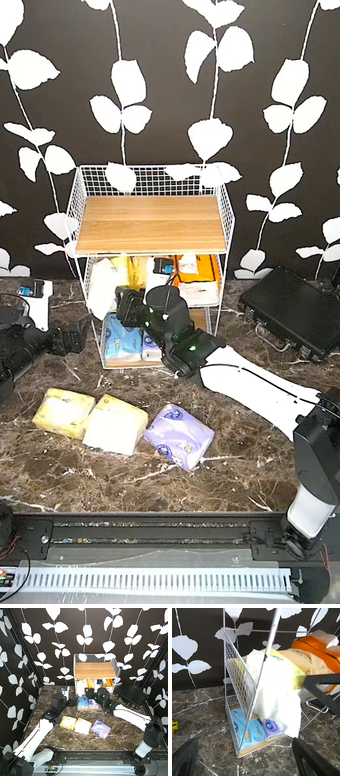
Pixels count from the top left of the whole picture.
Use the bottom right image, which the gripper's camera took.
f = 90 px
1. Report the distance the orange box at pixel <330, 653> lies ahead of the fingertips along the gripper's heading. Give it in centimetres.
about 15.7 centimetres
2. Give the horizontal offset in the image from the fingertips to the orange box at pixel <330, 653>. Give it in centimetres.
18.4 centimetres to the right
